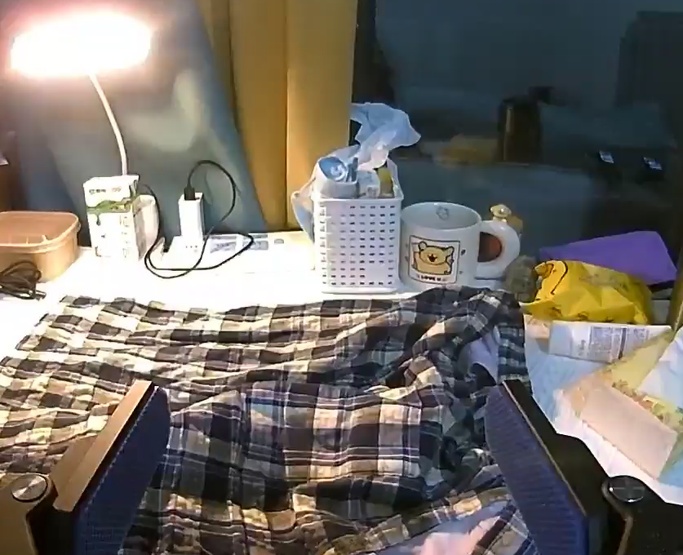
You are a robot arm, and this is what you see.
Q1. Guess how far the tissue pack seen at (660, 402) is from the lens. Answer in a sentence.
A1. From the lens, the tissue pack seen at (660, 402) is about 31.0cm away.

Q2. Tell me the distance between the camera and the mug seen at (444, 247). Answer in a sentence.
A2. Seen from the camera, the mug seen at (444, 247) lies at a depth of 55.5cm.

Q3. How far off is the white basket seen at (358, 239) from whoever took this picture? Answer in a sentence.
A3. The camera is separated from the white basket seen at (358, 239) by 55.2cm.

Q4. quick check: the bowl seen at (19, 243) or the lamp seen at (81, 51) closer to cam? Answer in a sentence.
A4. The bowl seen at (19, 243) and the lamp seen at (81, 51) differ in depth, and the closer of them is the lamp.

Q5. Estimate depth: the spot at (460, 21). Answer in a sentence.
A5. Relative to the camera, the spot at (460, 21) sits at a depth of 73.9cm.

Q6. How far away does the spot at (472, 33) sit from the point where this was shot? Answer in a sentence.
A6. Relative to the camera, the spot at (472, 33) sits at a depth of 74.9cm.

